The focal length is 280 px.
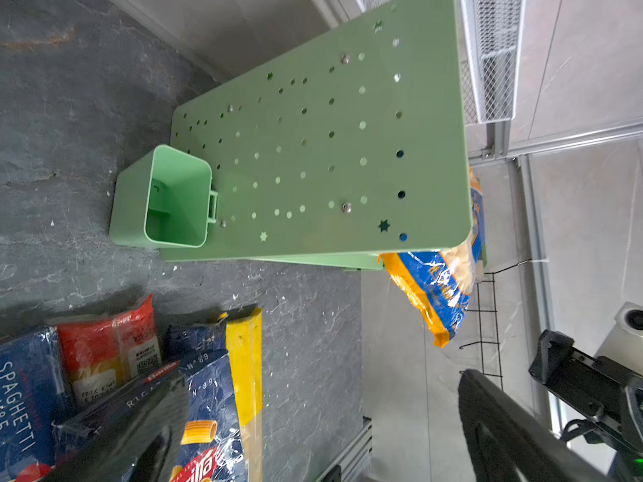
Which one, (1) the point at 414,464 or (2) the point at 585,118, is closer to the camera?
(2) the point at 585,118

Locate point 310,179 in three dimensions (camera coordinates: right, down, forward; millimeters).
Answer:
(-10, -52, 247)

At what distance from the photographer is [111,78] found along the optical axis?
322mm

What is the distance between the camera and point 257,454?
0.458m

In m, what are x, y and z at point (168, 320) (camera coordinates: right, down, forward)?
(-0.201, 0.097, 0.370)

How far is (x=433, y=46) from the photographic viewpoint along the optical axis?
19.9 cm

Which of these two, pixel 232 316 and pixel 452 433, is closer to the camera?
pixel 232 316

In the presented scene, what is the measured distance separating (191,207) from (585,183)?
2.889ft

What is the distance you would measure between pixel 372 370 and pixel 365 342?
0.081 meters

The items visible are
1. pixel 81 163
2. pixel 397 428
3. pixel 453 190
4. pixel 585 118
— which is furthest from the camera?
pixel 397 428

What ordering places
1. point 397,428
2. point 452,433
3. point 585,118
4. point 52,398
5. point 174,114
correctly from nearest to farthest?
point 52,398, point 174,114, point 585,118, point 452,433, point 397,428

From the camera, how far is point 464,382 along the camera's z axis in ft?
0.322

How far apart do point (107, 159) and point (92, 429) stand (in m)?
0.251

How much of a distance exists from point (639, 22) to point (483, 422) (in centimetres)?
60.5

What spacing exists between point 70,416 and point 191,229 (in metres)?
0.187

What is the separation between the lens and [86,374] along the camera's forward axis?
10.87 inches

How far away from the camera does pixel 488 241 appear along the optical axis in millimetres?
770

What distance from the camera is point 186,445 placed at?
0.291m

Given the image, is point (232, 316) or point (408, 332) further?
point (408, 332)

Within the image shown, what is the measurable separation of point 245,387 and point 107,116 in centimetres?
38.8

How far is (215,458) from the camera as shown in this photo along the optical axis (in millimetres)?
319

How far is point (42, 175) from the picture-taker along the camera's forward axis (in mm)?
271

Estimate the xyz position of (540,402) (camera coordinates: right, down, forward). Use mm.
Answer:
(533, 367, 680)
